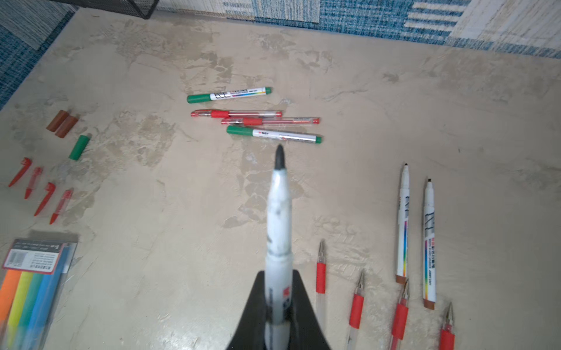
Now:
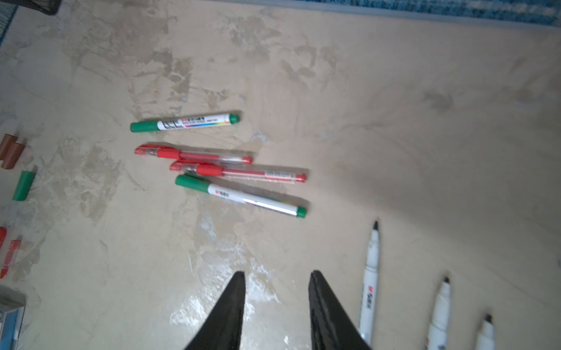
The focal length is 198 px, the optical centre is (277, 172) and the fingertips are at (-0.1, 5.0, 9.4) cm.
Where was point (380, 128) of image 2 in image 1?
[361, 92]
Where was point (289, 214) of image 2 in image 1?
[310, 141]
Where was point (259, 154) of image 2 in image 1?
[286, 111]
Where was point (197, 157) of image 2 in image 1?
[241, 114]
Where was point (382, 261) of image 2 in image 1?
[369, 162]
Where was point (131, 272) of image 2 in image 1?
[187, 198]
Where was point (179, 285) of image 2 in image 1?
[230, 200]
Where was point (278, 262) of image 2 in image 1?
[304, 173]
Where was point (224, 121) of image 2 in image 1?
[261, 91]
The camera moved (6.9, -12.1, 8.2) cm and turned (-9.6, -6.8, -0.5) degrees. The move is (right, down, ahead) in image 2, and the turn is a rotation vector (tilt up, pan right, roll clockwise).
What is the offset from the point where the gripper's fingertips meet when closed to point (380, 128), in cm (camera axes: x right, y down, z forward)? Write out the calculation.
Same point in image 1: (361, 92)
Lens distortion: small, but non-square pixels can throw off triangulation
Depth by eye ≈ 17.7 cm
Right of the camera ≈ 9.2 cm
Down from the camera ≈ -3.7 cm
Offset = (right, down, depth) - fingertips = (9.2, -3.7, 17.7) - (-0.1, 5.0, 9.4) = (9.3, -8.7, 8.3) cm
Would closing now pinch that exact spot? no
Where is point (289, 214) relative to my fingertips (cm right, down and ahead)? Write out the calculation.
Same point in image 1: (310, 141)
Lens distortion: small
Without the rotation = (310, 141) rotated by (9.6, 6.8, 0.5) degrees = (337, 105)
Parallax in y = 105 - 214 = -109 px
Pixels from centre = 105 - 172 = -67 px
Depth = (focal length * move down - pixels from centre * move ahead) / parallax = (198 * (-12.1) - (-67) * 8.2) / (-109) = (-2395.8 - (-549.4)) / (-109) = -1846.4 / (-109) = 16.9 cm
Right of the camera ≈ 1.0 cm
Down from the camera ≈ 3.4 cm
Offset = (right, down, depth) - fingertips = (1.0, 3.4, 16.9) - (-0.1, 5.0, 9.4) = (1.1, -1.6, 7.5) cm
Would closing now pinch that exact spot? no
